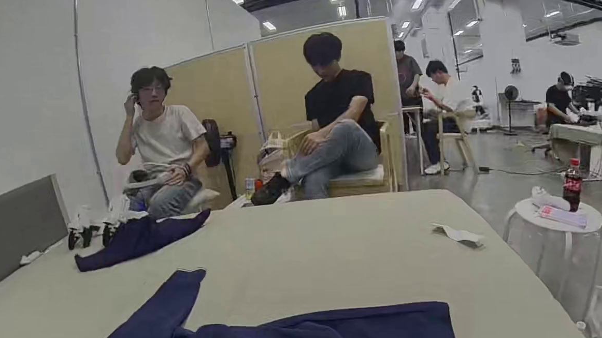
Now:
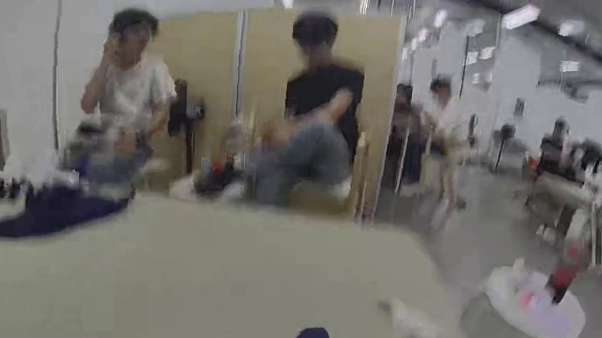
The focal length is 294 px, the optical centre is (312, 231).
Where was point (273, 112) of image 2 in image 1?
[297, 127]
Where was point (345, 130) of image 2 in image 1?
[366, 126]
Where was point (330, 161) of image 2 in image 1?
[360, 154]
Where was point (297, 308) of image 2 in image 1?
[375, 247]
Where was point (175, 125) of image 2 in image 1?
[214, 156]
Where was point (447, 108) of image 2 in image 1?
[449, 86]
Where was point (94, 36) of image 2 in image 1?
[115, 97]
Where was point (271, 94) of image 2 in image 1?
[290, 114]
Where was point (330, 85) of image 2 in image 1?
[344, 92]
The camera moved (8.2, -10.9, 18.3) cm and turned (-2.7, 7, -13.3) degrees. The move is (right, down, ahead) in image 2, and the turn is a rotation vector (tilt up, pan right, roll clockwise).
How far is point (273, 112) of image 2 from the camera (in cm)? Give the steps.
Same point in image 1: (297, 127)
Lens distortion: too large to triangulate
Depth by eye: about 176.3 cm
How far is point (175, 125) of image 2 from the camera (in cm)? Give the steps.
Same point in image 1: (214, 156)
Lens distortion: too large to triangulate
Depth by eye: about 165.5 cm
